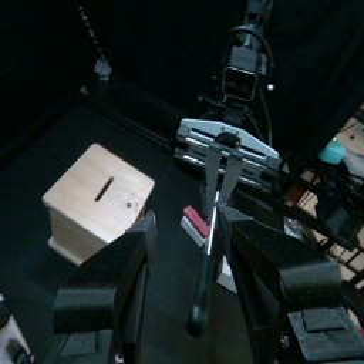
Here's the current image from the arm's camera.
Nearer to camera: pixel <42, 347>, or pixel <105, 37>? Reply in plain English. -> Pixel <42, 347> is closest.
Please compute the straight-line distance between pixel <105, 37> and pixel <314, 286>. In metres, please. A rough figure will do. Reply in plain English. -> I'd say 0.91 m.
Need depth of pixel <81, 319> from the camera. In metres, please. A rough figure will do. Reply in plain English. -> It's 0.07 m away.
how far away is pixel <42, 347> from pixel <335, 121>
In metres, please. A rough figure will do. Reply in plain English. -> Around 0.97 m, point to point.
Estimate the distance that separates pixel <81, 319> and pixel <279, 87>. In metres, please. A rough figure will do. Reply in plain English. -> Straight line: 0.84 m.
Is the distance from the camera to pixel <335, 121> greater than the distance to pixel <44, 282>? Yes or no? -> Yes
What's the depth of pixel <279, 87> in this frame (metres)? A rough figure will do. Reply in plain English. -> Roughly 0.77 m.
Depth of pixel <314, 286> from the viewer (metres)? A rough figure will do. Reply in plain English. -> 0.07 m from the camera.
